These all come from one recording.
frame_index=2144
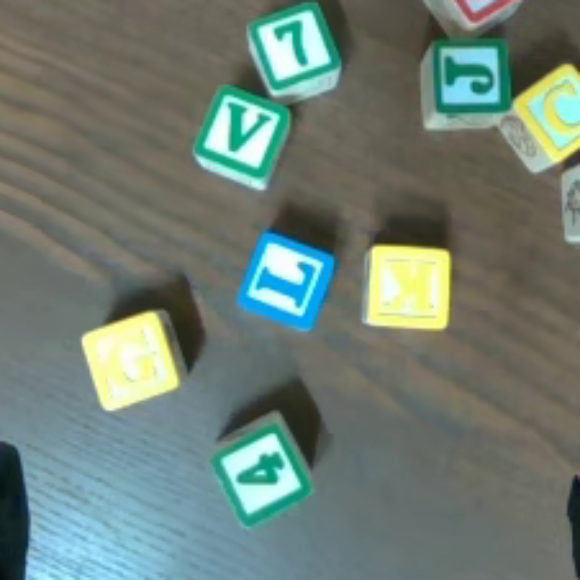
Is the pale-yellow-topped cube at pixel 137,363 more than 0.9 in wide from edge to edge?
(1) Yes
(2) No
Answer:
(1)
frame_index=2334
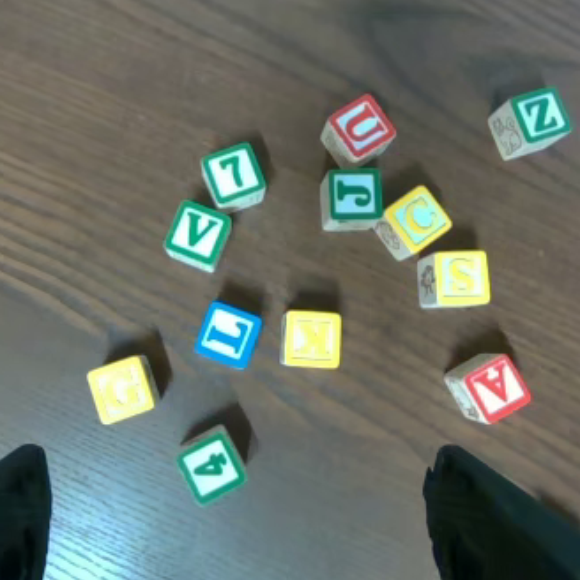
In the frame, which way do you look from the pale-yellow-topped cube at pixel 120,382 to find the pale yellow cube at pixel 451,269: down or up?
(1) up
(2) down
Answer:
(1)
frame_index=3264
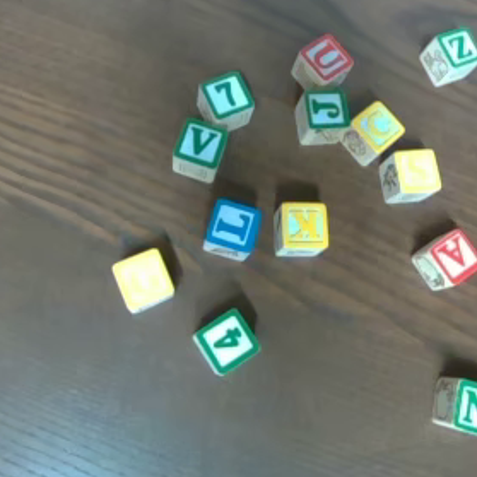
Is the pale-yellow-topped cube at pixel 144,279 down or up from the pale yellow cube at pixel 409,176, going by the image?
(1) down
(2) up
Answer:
(1)
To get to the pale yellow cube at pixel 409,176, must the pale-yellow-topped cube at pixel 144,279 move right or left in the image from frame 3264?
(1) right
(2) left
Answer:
(1)
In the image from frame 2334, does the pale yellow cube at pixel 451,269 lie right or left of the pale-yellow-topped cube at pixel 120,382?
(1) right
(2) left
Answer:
(1)
